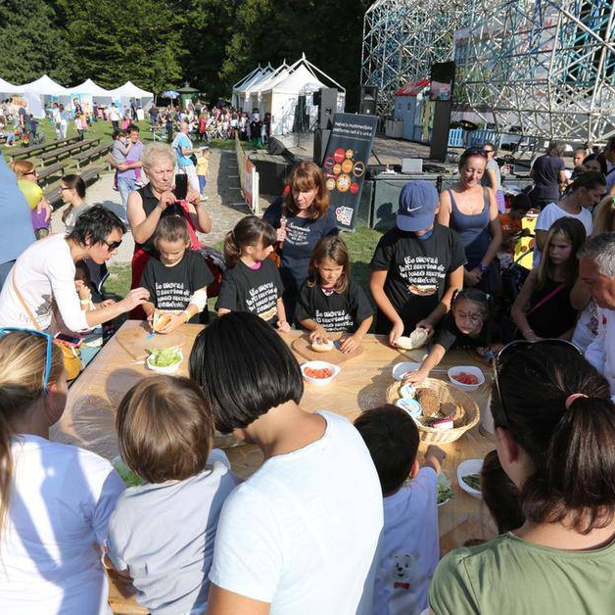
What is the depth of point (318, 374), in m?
3.087
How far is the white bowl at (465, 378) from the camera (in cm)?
306.4
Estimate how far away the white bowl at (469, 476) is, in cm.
223.8
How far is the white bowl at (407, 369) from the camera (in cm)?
312.1
